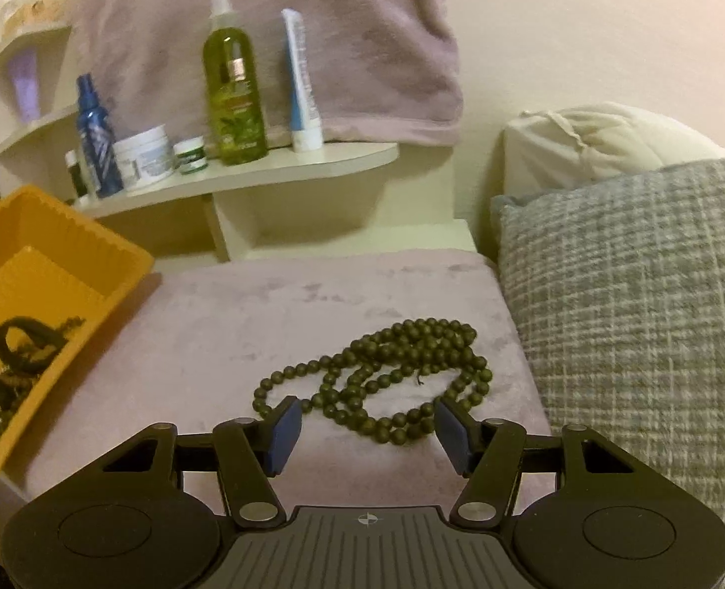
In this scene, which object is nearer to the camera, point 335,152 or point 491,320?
point 491,320

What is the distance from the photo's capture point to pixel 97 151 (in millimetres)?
319

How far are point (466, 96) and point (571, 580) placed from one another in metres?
0.413

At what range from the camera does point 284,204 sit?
410 millimetres

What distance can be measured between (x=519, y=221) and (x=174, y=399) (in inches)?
11.33

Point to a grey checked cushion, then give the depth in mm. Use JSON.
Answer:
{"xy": [642, 319], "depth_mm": 150}

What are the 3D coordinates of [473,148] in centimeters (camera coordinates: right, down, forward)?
(12.4, -16.6, 38.3)

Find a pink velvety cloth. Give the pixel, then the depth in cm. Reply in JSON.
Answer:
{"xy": [268, 309], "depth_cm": 29.1}

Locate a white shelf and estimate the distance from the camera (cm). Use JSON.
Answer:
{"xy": [268, 170], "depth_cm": 30.0}

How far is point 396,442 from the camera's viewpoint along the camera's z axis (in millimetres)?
181

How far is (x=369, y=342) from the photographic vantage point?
0.753ft

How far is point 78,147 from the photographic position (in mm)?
372

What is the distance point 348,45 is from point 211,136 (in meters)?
0.173

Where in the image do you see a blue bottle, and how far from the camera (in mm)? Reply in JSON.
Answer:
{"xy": [96, 139], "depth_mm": 313}

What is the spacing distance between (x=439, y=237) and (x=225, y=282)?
0.221 meters

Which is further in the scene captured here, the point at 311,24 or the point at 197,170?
the point at 197,170

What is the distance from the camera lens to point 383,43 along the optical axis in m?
0.289

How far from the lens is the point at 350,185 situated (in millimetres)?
393

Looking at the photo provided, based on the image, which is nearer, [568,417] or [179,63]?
[568,417]

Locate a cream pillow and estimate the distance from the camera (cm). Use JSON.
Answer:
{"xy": [592, 139], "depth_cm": 25.0}

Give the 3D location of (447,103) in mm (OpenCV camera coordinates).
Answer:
(81, -185, 317)

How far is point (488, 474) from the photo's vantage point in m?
0.065

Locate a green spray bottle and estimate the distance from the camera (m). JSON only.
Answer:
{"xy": [234, 84], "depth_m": 0.286}
